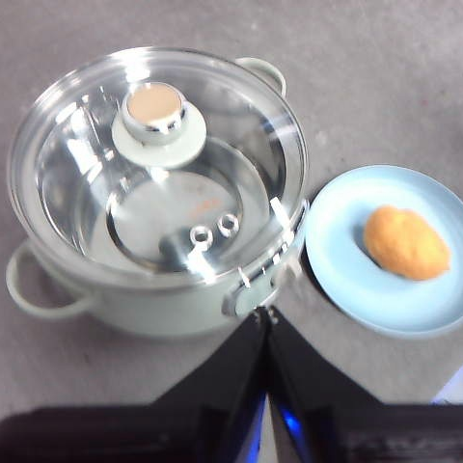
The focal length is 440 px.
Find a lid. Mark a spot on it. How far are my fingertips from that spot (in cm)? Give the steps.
Where the fingertips would meet: at (265, 320), depth ≈ 13.3 cm
Lid: at (148, 163), depth ≈ 33.0 cm
Ahead = object depth - fingertip depth = 33.0 - 13.3 = 19.7 cm
Right of the fingertips ≈ -8.8 cm
Down from the fingertips ≈ -7.9 cm
Straight-line distance = √(ahead² + right² + down²) = √(19.7² + (-8.8)² + (-7.9)²) = 23.0 cm
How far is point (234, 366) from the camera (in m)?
0.093
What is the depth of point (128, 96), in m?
0.323
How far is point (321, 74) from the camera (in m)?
0.619
